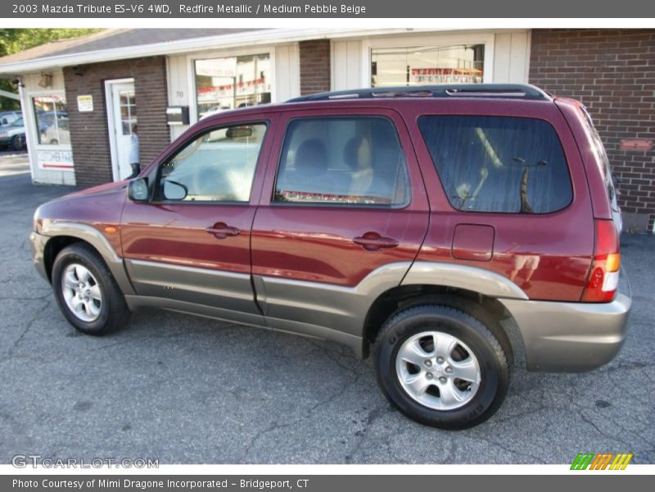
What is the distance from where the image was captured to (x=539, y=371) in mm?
2719

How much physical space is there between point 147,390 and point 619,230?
3013 millimetres

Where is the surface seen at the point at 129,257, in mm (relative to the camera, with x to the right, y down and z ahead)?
(-1490, 89, 3742)

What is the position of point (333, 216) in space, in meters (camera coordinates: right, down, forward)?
(0.04, -0.17, 2.98)

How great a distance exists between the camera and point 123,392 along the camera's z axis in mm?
3270

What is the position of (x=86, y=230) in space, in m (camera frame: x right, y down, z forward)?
(-1.87, -0.12, 3.86)

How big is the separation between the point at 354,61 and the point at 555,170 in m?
6.28

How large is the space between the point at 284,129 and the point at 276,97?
6.14 m

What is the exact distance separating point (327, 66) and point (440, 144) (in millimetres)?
6076

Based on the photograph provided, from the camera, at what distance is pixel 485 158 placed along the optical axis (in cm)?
270

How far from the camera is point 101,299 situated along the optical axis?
396cm

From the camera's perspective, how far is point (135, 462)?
2.65 m

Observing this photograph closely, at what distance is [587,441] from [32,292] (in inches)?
202

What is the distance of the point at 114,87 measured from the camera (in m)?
10.8

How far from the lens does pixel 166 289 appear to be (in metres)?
3.69

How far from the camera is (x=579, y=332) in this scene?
8.36 ft

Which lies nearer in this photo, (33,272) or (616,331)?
(616,331)

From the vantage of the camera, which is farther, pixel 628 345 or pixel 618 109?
pixel 618 109

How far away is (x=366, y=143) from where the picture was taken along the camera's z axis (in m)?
2.97

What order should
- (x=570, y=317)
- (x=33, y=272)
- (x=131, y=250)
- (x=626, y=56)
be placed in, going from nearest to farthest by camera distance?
1. (x=570, y=317)
2. (x=131, y=250)
3. (x=33, y=272)
4. (x=626, y=56)

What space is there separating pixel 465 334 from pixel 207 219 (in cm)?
183

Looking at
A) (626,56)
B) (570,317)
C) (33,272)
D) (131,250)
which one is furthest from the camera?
(626,56)

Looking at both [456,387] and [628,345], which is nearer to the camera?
[456,387]
